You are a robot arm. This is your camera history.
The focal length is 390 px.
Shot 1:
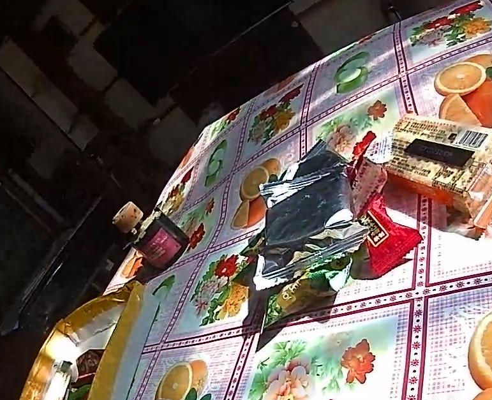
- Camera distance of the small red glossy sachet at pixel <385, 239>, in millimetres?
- Approx. 214 mm.
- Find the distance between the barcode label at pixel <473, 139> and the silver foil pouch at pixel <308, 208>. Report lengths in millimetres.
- Approx. 115 mm.
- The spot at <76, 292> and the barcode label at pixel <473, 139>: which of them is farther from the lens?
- The spot at <76, 292>.
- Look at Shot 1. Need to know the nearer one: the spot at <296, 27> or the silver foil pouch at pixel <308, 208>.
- The silver foil pouch at pixel <308, 208>.
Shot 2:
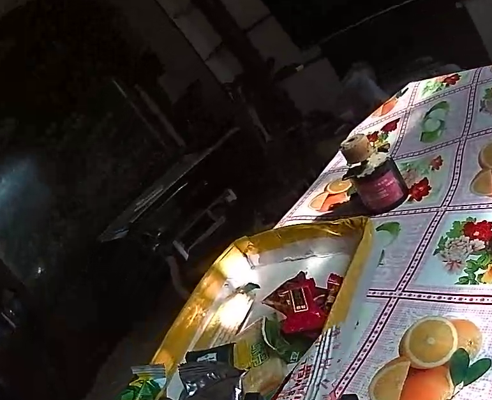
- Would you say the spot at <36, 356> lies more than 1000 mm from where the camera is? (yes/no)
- Yes.
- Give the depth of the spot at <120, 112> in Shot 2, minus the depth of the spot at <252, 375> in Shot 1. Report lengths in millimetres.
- 3193 mm.
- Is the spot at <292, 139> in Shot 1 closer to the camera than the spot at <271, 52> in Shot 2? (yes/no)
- Yes.
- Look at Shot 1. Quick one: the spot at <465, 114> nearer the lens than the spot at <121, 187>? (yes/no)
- Yes.
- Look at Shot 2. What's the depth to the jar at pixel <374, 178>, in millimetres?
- Approx. 422 mm.
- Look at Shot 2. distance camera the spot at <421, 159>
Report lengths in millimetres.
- Approx. 472 mm.
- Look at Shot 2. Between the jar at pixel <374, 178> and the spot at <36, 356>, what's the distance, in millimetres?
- Approx. 2887 mm.
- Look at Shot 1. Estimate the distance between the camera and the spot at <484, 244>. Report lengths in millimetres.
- Approx. 182 mm.
